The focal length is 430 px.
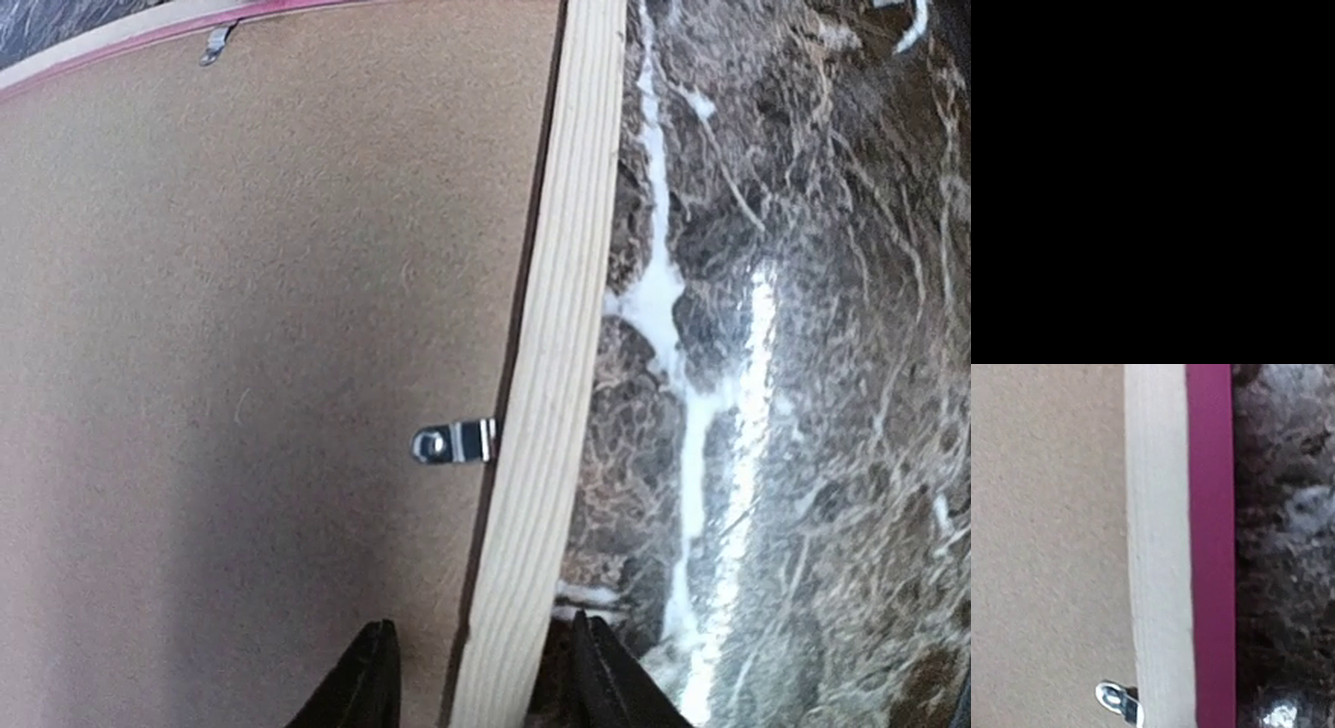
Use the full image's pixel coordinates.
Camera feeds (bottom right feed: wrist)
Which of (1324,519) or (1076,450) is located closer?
(1324,519)

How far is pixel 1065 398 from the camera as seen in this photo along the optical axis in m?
0.110

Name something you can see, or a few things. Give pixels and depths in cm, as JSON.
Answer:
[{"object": "rail", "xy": [1158, 477], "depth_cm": 8.4}]

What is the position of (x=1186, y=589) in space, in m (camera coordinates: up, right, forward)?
(-0.008, 0.006, 0.083)

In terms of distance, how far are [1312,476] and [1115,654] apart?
0.217 ft

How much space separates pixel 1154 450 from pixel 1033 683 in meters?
0.088

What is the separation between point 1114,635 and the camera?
4.34 inches

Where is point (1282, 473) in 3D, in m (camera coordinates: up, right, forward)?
(0.015, 0.026, 0.086)

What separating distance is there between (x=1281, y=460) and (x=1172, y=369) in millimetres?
29

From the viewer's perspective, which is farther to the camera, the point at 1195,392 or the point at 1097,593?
the point at 1097,593

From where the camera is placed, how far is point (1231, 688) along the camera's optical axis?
92mm

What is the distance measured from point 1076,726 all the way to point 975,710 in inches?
2.38

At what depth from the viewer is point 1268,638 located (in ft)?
0.299

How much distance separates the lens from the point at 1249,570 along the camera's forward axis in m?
0.092

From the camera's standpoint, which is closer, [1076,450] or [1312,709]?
[1312,709]

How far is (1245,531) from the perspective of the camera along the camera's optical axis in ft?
0.301

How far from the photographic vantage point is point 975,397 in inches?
5.22

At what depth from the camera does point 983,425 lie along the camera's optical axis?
13.1 cm
